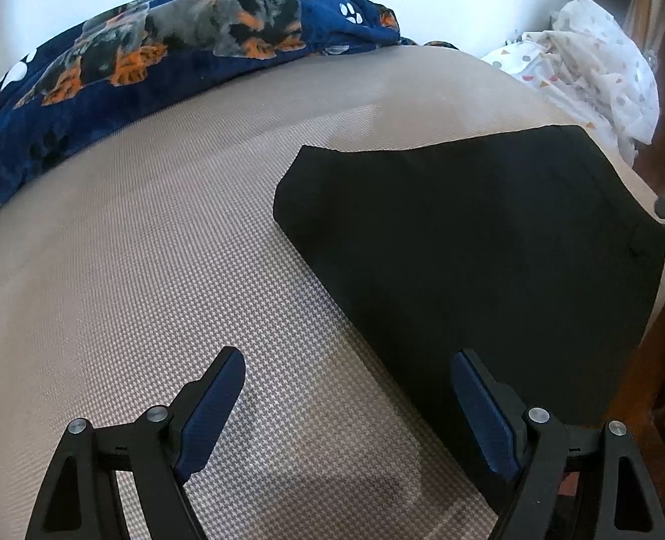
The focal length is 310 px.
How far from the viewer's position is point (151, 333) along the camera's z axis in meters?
0.158

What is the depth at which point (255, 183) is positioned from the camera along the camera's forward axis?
23.0 cm

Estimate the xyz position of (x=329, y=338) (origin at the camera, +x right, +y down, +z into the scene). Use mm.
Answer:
(-2, 37, 163)

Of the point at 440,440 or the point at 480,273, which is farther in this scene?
the point at 480,273

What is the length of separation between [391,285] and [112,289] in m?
0.184

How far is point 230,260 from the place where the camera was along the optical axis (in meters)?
0.189

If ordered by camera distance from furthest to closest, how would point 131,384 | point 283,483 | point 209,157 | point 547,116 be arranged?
point 547,116, point 209,157, point 131,384, point 283,483

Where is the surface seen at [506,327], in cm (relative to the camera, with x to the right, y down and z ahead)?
(9.3, 3.1, 14.4)

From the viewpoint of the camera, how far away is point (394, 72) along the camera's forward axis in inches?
15.21

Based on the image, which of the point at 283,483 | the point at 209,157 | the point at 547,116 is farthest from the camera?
the point at 547,116

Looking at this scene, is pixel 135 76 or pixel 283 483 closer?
pixel 283 483

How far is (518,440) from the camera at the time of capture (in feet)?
0.202

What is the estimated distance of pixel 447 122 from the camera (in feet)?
0.996

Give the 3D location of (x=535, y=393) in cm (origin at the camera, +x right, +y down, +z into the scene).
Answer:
(10.4, 6.5, 12.4)

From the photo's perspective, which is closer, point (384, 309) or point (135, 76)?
point (384, 309)

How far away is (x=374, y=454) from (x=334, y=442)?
21 mm

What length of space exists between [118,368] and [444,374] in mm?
182

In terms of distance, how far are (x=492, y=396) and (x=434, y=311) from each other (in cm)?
7.2

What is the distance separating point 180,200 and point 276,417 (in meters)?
0.179

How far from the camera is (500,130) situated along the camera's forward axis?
311mm

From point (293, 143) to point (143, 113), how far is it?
221 mm

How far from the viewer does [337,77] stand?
1.181 ft

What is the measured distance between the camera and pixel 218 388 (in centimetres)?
9.3
